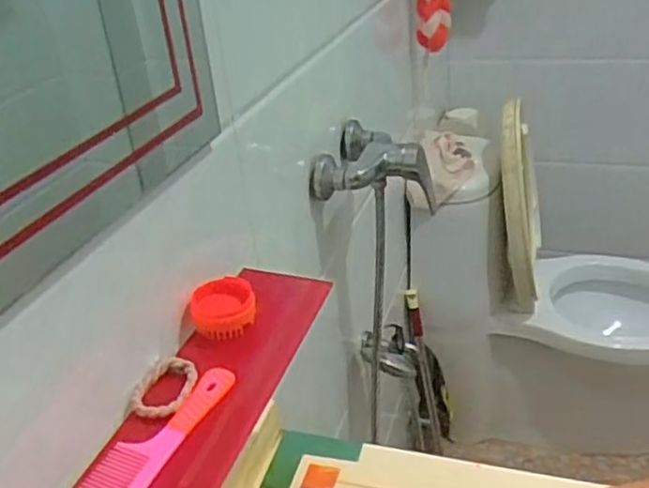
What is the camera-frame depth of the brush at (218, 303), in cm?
62.1
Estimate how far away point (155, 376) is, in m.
0.545
